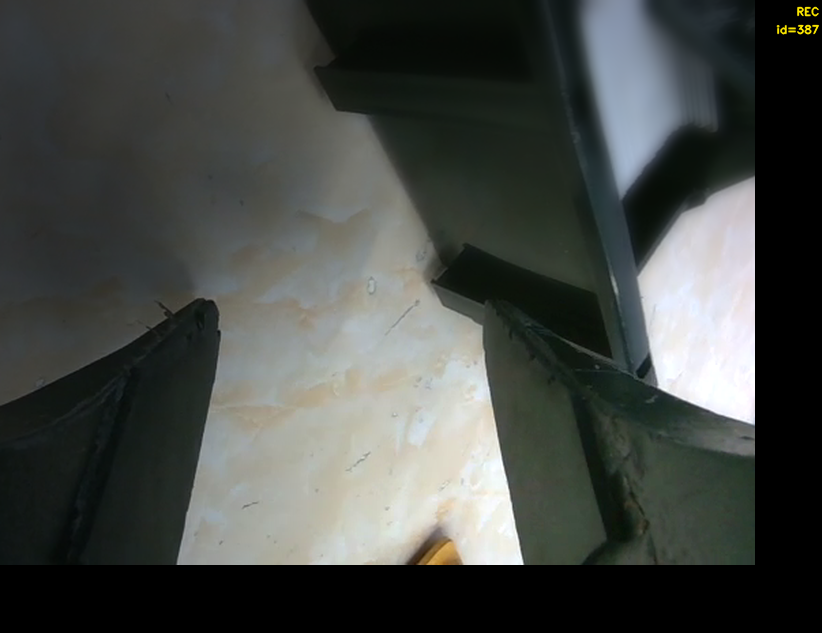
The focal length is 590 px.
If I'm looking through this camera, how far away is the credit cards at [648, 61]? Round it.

14cm.

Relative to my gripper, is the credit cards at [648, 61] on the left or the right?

Right.

